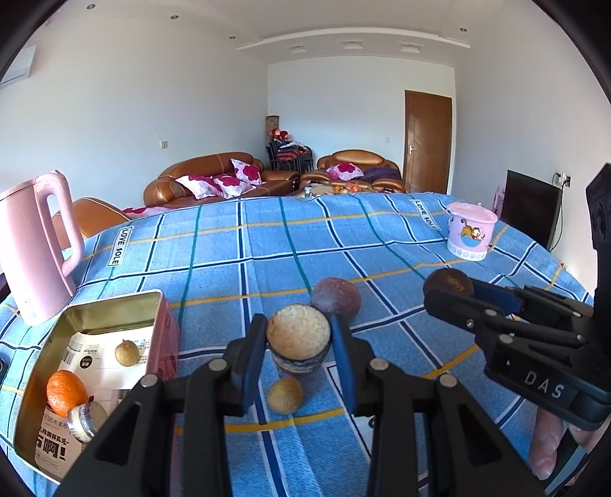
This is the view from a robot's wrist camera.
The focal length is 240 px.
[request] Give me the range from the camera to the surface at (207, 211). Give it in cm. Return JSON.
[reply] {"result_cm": 40.3}
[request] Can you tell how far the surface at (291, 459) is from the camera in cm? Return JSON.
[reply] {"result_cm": 11.1}
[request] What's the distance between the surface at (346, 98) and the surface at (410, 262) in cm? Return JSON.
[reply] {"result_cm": 430.6}
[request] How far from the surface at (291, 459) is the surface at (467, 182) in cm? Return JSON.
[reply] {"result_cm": 418.3}
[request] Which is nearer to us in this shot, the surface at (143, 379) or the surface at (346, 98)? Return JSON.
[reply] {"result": "surface at (143, 379)"}
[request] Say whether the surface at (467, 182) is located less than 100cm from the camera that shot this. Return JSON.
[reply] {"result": false}
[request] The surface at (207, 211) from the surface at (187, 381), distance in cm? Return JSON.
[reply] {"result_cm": 38.4}
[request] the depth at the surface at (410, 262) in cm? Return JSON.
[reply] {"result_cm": 32.6}
